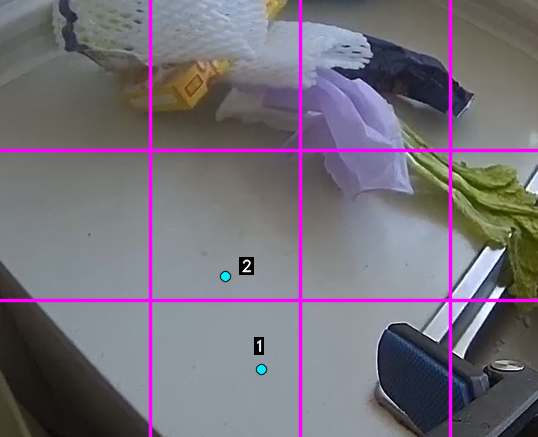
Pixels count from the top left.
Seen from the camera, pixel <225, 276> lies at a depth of 15.4 inches.
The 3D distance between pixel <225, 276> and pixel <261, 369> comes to 2.8 inches.
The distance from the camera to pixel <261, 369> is 13.9 inches.
